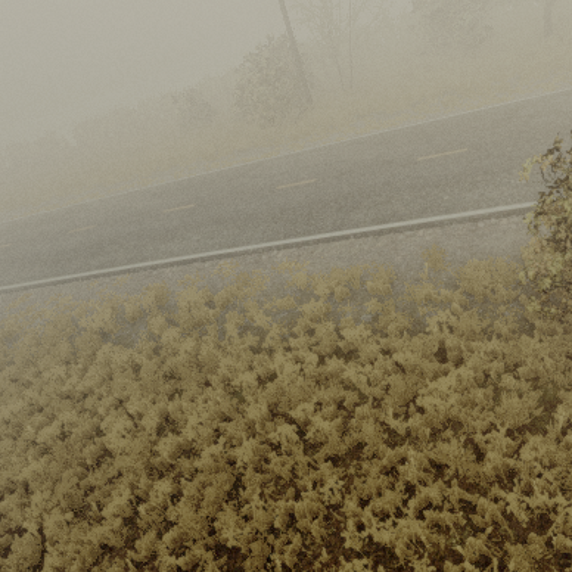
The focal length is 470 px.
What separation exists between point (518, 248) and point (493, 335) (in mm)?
2988

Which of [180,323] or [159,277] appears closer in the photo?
[180,323]

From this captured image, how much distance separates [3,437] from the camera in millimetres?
11168

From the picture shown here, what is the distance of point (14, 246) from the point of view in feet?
70.8

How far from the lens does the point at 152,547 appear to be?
7.52 m

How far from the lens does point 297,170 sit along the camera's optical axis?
1774 centimetres

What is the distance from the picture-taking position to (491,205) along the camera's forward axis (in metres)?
11.8

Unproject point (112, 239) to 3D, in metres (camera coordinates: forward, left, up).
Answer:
(18.28, 6.70, 1.82)

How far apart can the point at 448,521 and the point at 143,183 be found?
21528 millimetres

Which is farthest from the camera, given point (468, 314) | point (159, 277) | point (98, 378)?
point (159, 277)

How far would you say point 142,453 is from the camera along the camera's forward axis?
901 cm

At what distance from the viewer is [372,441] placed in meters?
7.71

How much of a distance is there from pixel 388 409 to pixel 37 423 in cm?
813

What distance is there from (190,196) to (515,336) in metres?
14.1

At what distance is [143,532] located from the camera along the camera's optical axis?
8.11 m

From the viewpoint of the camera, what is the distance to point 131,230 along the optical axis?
1835 centimetres

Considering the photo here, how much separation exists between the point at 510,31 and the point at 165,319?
73.1ft

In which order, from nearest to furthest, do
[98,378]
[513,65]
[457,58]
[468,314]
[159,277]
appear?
1. [468,314]
2. [98,378]
3. [159,277]
4. [513,65]
5. [457,58]

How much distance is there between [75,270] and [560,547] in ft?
53.5

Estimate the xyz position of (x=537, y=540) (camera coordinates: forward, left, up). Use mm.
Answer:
(5694, -3017, -3043)

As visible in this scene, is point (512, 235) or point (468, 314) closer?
point (468, 314)

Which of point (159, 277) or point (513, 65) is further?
point (513, 65)
